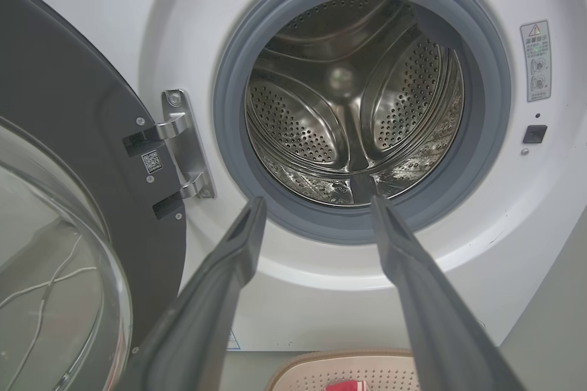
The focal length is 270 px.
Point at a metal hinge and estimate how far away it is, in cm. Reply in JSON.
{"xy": [176, 131], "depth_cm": 29.1}
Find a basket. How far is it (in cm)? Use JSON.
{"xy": [381, 367], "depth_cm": 44.1}
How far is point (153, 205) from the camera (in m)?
0.28
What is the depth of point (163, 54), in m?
0.27
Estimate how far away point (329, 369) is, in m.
0.44
